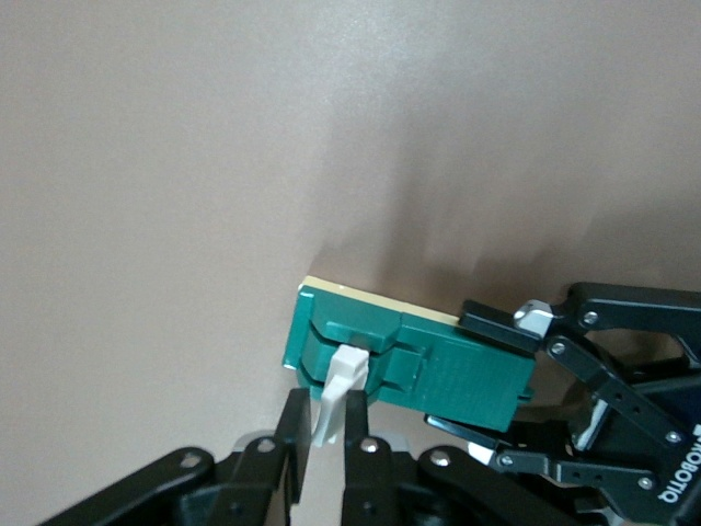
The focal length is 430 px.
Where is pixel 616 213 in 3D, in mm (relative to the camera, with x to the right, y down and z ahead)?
(125, -24, 200)

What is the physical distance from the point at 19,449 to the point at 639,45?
425 millimetres

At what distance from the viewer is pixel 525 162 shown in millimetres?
198

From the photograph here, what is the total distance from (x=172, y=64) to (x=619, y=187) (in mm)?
220

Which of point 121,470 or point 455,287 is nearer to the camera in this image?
point 455,287

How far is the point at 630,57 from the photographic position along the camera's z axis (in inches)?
7.12

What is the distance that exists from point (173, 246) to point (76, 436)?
0.515 feet

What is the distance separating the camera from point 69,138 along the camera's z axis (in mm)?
218

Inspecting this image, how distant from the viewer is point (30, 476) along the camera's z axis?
0.291 metres

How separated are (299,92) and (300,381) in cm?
13.7

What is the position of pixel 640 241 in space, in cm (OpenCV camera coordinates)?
(13.8, -1.1, 20.2)

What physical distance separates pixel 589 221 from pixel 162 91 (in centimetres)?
21.7

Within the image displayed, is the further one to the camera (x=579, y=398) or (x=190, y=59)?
(x=579, y=398)

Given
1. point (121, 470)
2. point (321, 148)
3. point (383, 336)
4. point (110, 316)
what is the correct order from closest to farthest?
point (383, 336) → point (321, 148) → point (110, 316) → point (121, 470)

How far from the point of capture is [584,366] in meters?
0.179

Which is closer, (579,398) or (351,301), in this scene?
(351,301)

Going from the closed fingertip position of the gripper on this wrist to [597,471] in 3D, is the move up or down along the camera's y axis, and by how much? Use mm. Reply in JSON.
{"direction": "down", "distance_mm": 34}

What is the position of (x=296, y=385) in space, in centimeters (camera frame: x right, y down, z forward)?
(-3.3, 7.0, 24.6)

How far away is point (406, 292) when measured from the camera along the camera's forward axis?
22.2cm

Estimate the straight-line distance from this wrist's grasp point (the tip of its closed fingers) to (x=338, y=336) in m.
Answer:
0.035

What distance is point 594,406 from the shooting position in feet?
0.616

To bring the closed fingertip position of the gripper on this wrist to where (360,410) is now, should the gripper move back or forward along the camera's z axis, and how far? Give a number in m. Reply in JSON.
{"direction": "back", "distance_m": 0.021}

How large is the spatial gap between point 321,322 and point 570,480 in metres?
0.136

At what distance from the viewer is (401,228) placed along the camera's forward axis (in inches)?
8.38

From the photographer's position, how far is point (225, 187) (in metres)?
0.217

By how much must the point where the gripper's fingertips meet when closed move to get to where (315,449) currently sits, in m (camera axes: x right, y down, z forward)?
(-0.012, 0.053, 0.094)

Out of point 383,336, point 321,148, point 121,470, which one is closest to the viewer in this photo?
point 383,336
